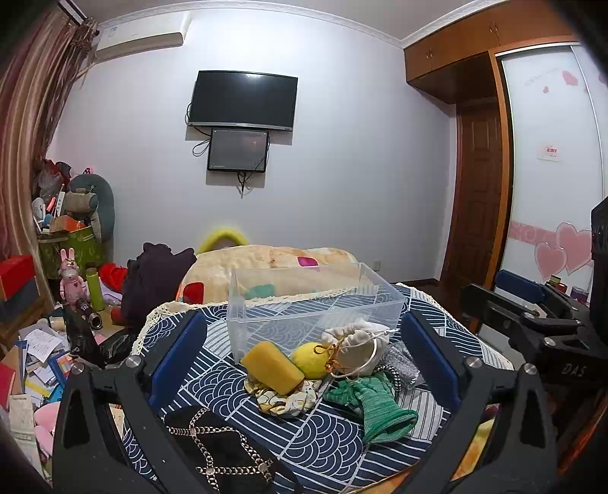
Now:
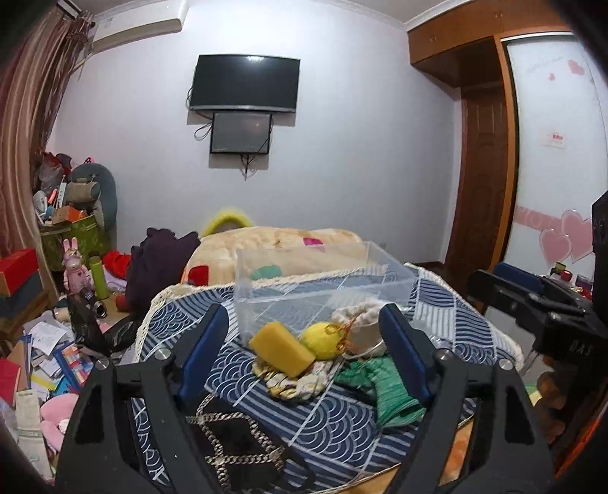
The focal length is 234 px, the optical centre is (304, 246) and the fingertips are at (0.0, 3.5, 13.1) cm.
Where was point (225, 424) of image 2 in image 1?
[216, 437]
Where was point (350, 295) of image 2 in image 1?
[341, 316]
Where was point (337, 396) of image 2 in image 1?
[325, 413]
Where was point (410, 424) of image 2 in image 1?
[397, 440]
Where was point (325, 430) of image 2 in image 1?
[313, 445]
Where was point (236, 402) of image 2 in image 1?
[228, 416]
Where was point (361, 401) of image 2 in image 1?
[349, 418]
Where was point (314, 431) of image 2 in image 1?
[303, 446]
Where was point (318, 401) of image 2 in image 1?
[307, 418]
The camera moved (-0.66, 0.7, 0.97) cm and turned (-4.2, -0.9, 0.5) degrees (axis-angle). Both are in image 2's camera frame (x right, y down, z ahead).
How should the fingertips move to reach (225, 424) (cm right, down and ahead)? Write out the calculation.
Same point in image 1: (216, 437)
Lens distortion: too large to triangulate
Depth by eye ≈ 14.2 cm
Right of the camera ≈ -6.5 cm
Down from the camera ≈ 14.6 cm
Offset = (right, down, depth) − fingertips = (-6.5, 14.6, 14.2) − (0.0, 3.5, 13.1) = (-6.5, 11.1, 1.1) cm
Between the fingers? no
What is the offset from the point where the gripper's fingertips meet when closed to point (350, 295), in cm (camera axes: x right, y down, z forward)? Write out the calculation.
Same point in image 1: (341, 316)
Lens distortion: small
With the camera's turn undone = (341, 316) rotated by (4.2, 0.9, -0.5) degrees = (345, 298)
Parallax in x = 345 − 350 = -5 px, too small to triangulate
Depth by eye ≈ 29.1 cm
Right of the camera ≈ 5.9 cm
Down from the camera ≈ 6.4 cm
Offset = (right, down, depth) − fingertips = (5.9, 6.4, 29.1) − (0.0, 3.5, 13.1) = (5.9, 2.9, 16.0) cm
Between the fingers? no
